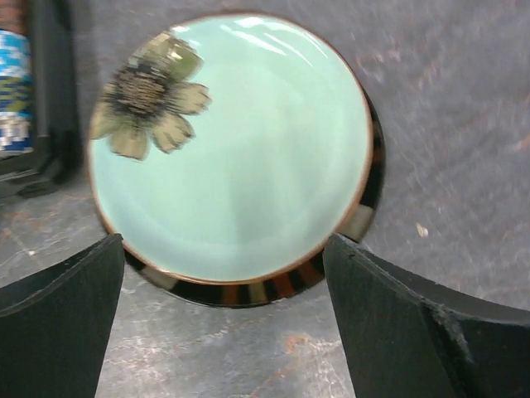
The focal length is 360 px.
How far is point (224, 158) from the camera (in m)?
0.262
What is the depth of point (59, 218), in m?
0.309
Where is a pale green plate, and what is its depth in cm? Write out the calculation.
Position in the image: (230, 157)
Edges: (89, 168), (370, 129)
Apparent size = sqrt((370 - 89)^2 + (168 - 129)^2) = 284 px
Actual size: about 19.7 cm
Distance = focal length * actual size / apparent size = 360 * 19.7 / 284 = 25.0 cm
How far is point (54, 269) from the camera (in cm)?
10.3
